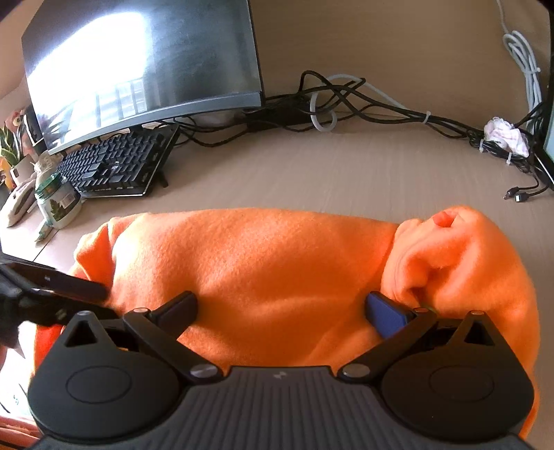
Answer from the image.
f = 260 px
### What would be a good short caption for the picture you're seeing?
Robot gripper at orange cloth on a desk

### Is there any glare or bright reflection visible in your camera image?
Yes, there is a bright white reflection on the screen at the upper left.

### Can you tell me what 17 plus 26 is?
43

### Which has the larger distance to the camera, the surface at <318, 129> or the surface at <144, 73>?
The surface at <318, 129> is the farther one.

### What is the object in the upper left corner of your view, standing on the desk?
It is a computer monitor with a dark screen.

